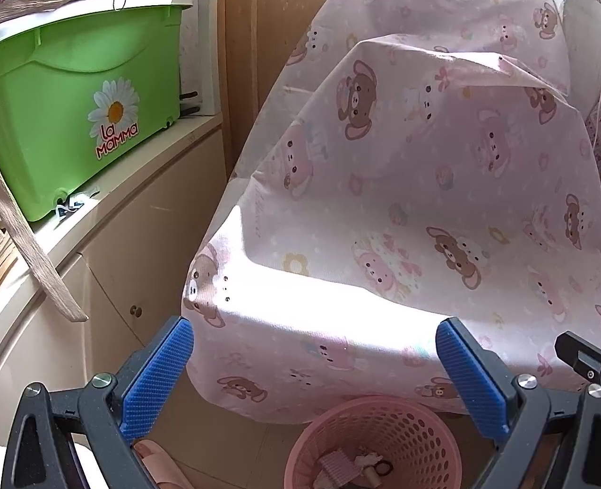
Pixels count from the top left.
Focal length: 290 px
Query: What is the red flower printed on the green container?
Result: The flower on the green container is not red; it is a daisy with white petals and a yellow centre.
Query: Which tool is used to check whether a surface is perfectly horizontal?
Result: A spirit level.
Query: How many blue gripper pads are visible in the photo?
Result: There are two blue gripper pads visible.
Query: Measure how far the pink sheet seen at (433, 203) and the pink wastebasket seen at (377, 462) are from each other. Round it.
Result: About 51 cm.
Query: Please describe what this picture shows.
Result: The picture shows a gripper in front of a sunlit, pale pink cloth printed with cartoon animals, with a pink basket on the floor below and a green container on a cream surface to the left.
